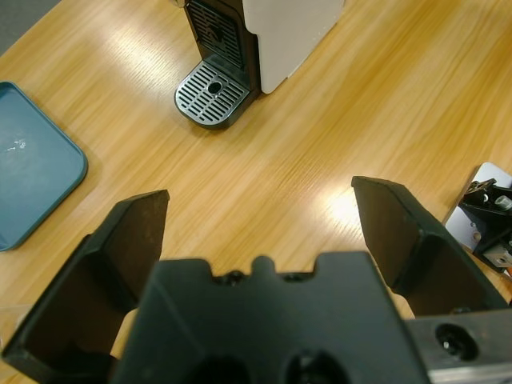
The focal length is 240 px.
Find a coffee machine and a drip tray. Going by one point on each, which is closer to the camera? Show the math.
Coffee machine: at (253, 42), depth ~ 24.0 cm
Drip tray: at (206, 96), depth ~ 30.6 cm
Depths: 24.0 < 30.6
Closer: coffee machine
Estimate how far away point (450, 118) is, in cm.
31.1
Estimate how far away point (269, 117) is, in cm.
32.4
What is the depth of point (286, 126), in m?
0.320
